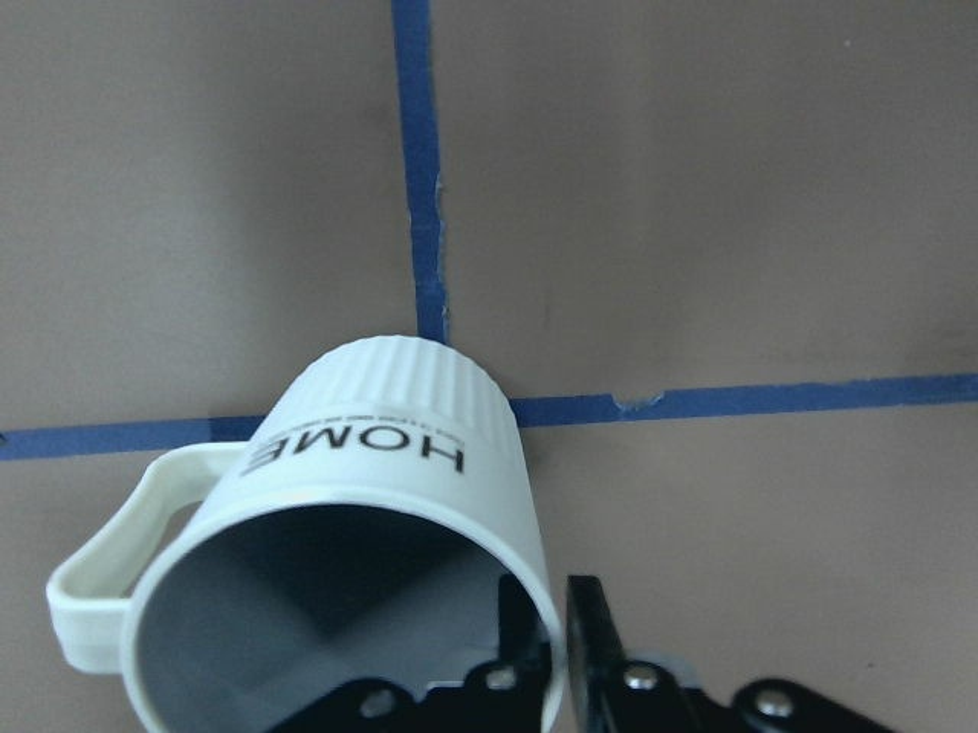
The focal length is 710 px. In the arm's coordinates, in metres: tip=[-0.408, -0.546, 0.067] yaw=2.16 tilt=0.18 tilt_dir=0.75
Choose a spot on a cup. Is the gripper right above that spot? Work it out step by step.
Cup: at (280, 625)
Where the gripper would land: (524, 476)
Offset right in the picture ≈ -0.064 m
Offset up in the picture ≈ -0.008 m
Picture right, in the arm's axes = (cos(yaw), sin(yaw)) = (cos(2.16), sin(2.16)) = (-0.556, 0.831)
Picture up, in the arm's axes = (-sin(yaw), cos(yaw)) = (-0.831, -0.556)
Move = offset right · picture right + offset up · picture up = -0.064 · (-0.556, 0.831) + (-0.008) · (-0.831, -0.556) = (0.042, -0.049) m
Goal = tip + move = (-0.408, -0.546) + (0.042, -0.049) = (-0.366, -0.595) m
Length of the move = √(0.042² + (-0.049)²) = 0.065 m
Lined up (within 0.02 m)? 0.065 ≥ 0.02, so no
